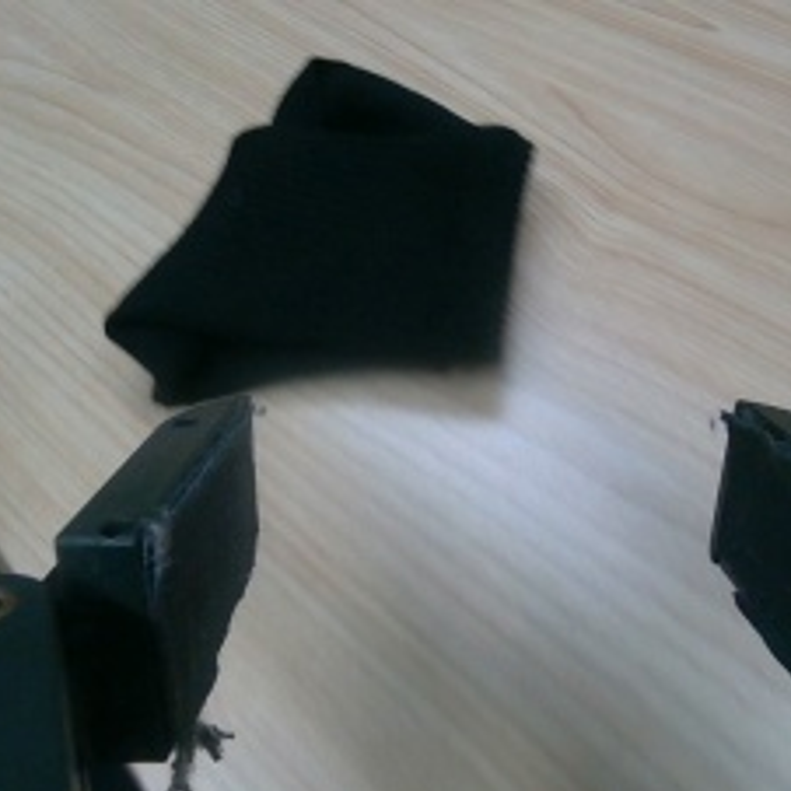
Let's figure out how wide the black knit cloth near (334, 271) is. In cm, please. 8.8 centimeters.
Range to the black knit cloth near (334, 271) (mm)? 197 millimeters.
